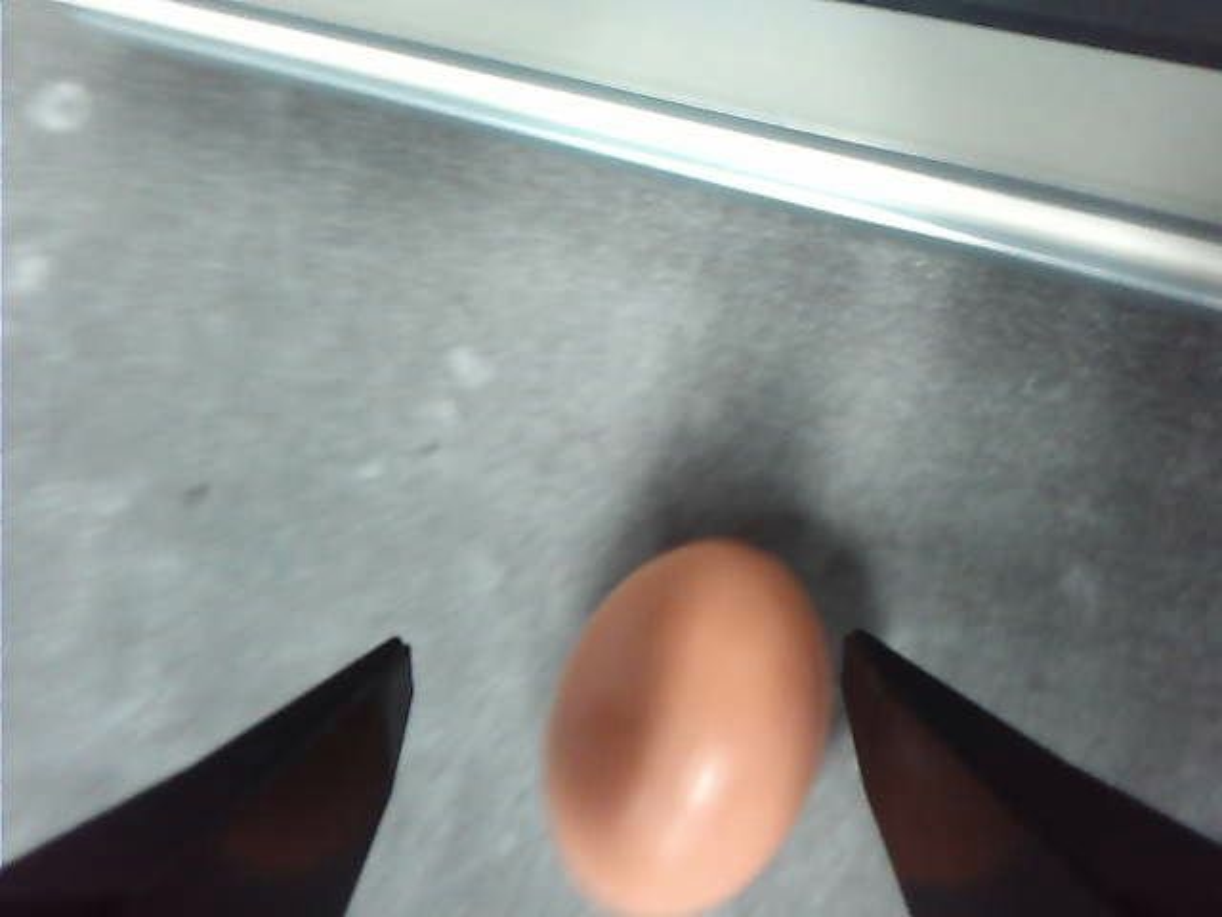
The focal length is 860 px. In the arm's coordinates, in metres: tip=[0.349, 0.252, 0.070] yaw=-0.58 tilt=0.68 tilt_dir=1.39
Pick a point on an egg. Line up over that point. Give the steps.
Egg: at (692, 723)
Going straight down, the gripper lands at: (644, 663)
Offset right in the picture: about 0.008 m
Offset up in the picture: about -0.008 m
Picture right, in the arm's axes = (cos(yaw), sin(yaw)) = (cos(-0.58), sin(-0.58)) = (0.836, -0.548)
Picture up, in the arm's axes = (-sin(yaw), cos(yaw)) = (0.548, 0.836)
Move = offset right * picture right + offset up * picture up = 0.008 * (0.836, -0.548) + (-0.008) * (0.548, 0.836) = (0.002, -0.011) m
Goal = tip + move = (0.349, 0.252) + (0.002, -0.011) = (0.351, 0.241) m
Distance to move = sqrt(0.002^2 + (-0.011)^2) = 0.011 m
Lined up before the move (within 0.02 m)? 0.011 < 0.02, so yes
